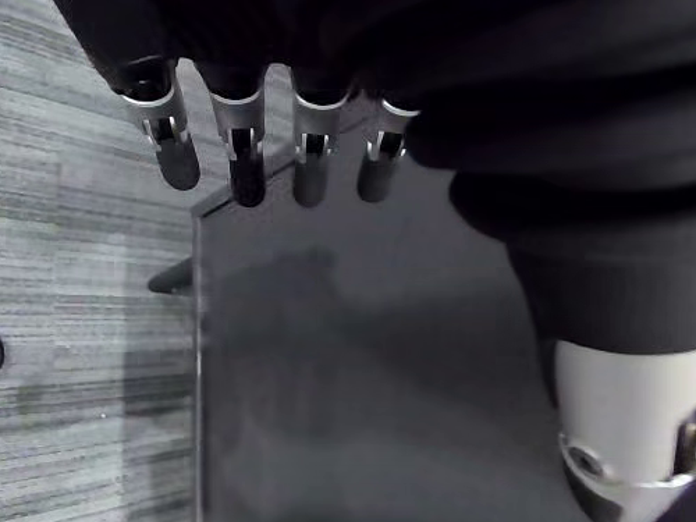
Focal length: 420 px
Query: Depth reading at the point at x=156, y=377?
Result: I'd say 58.5 cm.
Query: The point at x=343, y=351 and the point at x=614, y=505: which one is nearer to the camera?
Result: It's the point at x=614, y=505.
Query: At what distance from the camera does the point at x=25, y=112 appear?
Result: The camera is 52.5 cm from the point at x=25, y=112.
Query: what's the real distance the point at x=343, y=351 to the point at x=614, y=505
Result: Around 17.9 cm, point to point.
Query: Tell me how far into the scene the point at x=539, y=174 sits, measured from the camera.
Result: Estimated at 6.4 cm.
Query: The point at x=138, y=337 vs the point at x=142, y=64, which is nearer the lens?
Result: The point at x=142, y=64, I think.
